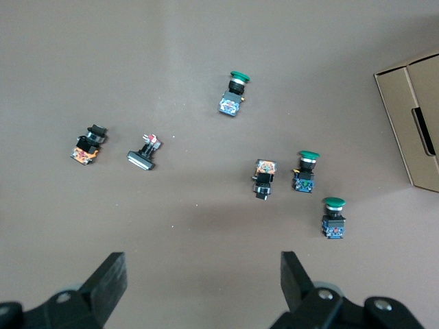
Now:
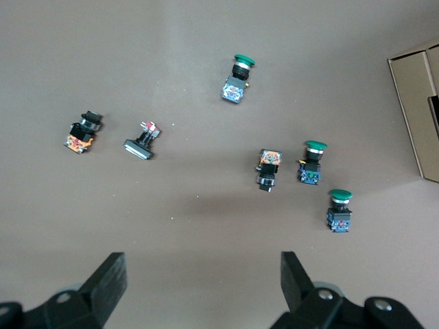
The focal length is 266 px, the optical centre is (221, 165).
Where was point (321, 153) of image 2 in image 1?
[314, 162]
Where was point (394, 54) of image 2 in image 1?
[379, 69]
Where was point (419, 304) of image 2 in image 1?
[416, 311]
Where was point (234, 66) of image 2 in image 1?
[230, 82]
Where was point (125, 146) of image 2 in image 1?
[128, 157]
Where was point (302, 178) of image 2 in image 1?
[297, 186]
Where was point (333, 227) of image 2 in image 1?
[327, 234]
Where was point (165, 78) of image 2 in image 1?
[166, 93]
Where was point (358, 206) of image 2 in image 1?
[351, 213]
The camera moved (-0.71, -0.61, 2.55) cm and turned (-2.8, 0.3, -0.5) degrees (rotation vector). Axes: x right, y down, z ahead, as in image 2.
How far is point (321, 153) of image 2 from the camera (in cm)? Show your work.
In image 1: (314, 162)
Lens distortion: small
Without the rotation = (314, 162) rotated by (2.8, -0.3, 0.5) degrees = (313, 150)
Disparity in x = 313 - 321 = -8 px, too small to triangulate
Estimated depth: about 47.7 cm
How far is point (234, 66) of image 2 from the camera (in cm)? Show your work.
In image 1: (230, 82)
Lens distortion: small
Without the rotation = (230, 82) rotated by (2.8, -0.3, 0.5) degrees = (230, 68)
Disparity in x = 230 - 234 = -4 px, too small to triangulate
Estimated depth: about 45.4 cm
